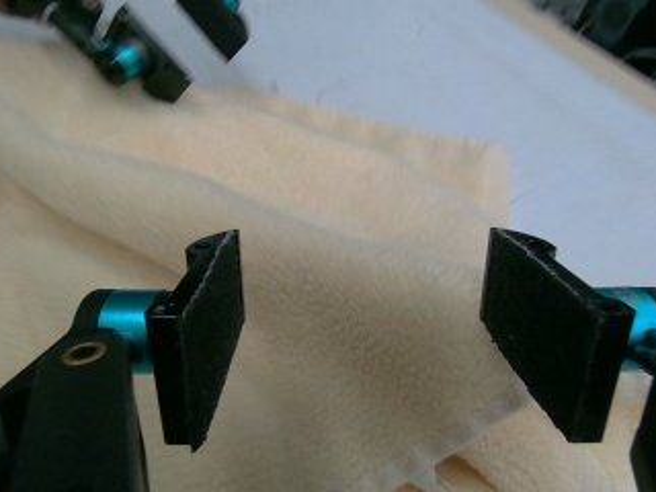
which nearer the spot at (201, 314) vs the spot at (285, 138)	the spot at (201, 314)
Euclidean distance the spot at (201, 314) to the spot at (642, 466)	2.9 inches
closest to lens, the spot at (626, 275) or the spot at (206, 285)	the spot at (206, 285)
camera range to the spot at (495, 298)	4.2 inches
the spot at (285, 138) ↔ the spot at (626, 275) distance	8.1 inches
